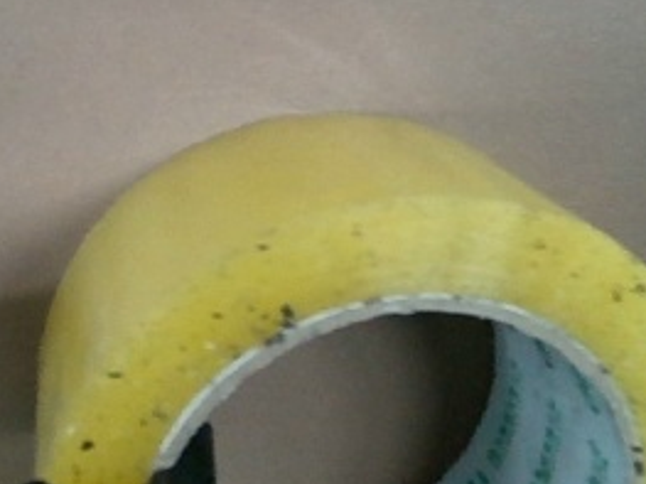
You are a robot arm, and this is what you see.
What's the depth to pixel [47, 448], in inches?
Roughly 5.3 in from the viewpoint.
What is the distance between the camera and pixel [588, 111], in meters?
About 0.186 m.
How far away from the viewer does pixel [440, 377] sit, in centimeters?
Approximately 19.9 cm.
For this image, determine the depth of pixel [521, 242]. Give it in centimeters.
The depth is 13.3 cm.
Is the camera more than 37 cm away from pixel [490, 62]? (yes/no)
No
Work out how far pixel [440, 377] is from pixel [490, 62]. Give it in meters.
Roughly 0.064 m.
